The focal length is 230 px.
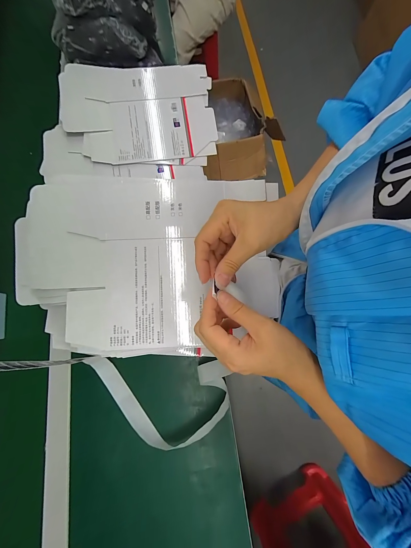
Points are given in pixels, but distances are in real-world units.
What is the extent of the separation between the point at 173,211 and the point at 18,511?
0.823 m

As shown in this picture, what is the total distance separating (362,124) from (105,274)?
0.382 metres

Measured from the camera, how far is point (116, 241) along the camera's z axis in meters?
0.338

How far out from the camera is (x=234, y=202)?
0.234 metres

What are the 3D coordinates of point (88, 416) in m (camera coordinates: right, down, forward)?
(-0.243, 0.297, 0.469)

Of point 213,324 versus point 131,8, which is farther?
point 131,8

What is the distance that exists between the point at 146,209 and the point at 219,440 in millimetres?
444

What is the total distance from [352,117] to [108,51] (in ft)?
2.002

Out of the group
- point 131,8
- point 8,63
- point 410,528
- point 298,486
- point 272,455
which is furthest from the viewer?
point 272,455

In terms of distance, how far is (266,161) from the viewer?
1.123 m

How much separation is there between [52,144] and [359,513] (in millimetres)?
814

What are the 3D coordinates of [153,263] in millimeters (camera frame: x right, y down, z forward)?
(-78, -16, 339)

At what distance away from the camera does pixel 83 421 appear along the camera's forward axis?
1.516ft

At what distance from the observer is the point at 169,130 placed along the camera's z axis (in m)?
0.540

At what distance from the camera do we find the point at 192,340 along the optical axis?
328mm

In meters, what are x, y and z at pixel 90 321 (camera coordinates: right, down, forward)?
(-0.167, 0.068, 0.327)

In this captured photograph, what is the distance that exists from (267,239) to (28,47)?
1.110 meters

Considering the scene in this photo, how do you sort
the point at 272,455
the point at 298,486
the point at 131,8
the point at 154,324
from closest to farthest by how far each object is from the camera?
the point at 154,324
the point at 131,8
the point at 298,486
the point at 272,455

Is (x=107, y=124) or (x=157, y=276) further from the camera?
(x=107, y=124)

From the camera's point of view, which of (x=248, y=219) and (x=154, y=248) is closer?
(x=248, y=219)

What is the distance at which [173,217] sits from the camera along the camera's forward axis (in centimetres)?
34.6

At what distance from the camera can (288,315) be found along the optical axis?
31.1 cm

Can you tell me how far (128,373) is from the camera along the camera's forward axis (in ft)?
1.440
